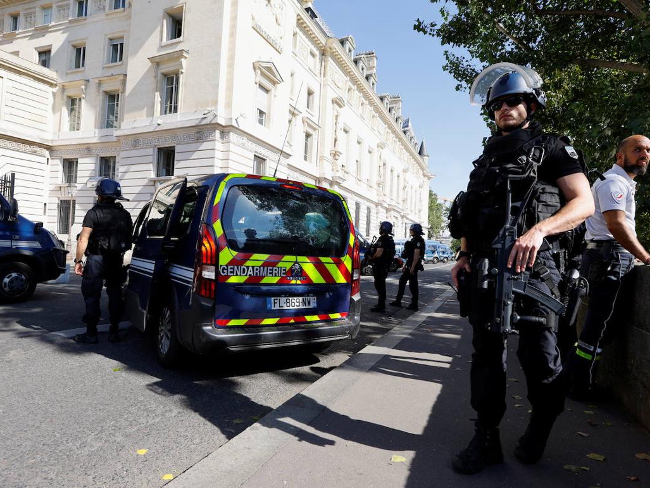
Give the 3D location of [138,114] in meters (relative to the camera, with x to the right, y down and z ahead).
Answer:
(-9.32, -6.47, 22.47)

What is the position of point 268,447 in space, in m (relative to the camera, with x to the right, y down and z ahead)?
(-0.30, 1.10, 2.43)

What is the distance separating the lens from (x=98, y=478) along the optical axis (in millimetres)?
2211

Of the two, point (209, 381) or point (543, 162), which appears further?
point (209, 381)

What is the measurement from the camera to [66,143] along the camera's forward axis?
984 inches

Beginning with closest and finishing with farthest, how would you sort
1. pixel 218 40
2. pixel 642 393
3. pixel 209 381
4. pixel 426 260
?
pixel 642 393, pixel 209 381, pixel 218 40, pixel 426 260

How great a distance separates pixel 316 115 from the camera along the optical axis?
30.4 metres

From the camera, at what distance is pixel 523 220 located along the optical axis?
2.17 meters

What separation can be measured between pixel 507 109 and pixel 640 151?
1454 mm

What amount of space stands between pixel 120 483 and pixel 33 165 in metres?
27.7

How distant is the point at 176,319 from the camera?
3.78m

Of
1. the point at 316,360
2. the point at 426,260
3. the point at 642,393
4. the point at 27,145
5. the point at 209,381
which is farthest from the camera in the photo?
the point at 426,260

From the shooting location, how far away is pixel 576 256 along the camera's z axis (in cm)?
314

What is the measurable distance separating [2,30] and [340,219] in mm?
33310

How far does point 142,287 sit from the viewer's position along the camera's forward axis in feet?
15.3

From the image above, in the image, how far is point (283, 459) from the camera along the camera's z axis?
229cm

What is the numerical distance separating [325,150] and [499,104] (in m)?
29.2

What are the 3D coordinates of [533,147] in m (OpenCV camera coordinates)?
(1.00, -0.46, 2.14)

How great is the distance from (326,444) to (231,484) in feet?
2.00

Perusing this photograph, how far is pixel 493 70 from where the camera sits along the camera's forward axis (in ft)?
8.92

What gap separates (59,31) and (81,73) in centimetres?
328

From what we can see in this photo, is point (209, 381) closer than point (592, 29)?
Yes
